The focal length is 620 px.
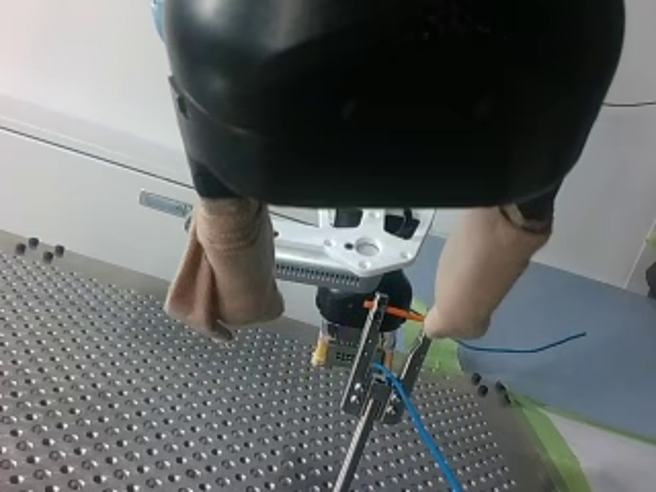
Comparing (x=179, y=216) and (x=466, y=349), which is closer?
(x=466, y=349)

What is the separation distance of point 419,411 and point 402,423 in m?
0.045

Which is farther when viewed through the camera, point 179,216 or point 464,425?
point 179,216

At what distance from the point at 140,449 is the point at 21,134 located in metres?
0.875

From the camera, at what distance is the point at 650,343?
1007 mm

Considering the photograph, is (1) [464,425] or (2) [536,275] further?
(2) [536,275]

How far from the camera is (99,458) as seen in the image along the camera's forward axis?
0.380m

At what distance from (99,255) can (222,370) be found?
27.64 inches

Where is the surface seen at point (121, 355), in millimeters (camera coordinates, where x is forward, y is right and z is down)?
(517, -172, 92)

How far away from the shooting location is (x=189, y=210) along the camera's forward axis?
1.120 meters

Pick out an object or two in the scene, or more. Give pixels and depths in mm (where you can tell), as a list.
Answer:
- thin clip post (372, 394): 311 mm
- blue cable (427, 437)

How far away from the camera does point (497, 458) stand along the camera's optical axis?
21.59 inches

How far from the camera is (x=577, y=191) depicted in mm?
1332

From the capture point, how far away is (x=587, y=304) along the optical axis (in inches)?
42.82

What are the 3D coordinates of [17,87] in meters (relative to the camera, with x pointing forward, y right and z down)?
(1.266, -0.626, -0.320)

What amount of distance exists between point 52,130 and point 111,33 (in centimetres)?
24.2

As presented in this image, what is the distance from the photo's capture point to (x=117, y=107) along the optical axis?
4.109 ft

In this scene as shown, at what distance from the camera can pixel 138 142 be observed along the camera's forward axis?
1.223 m
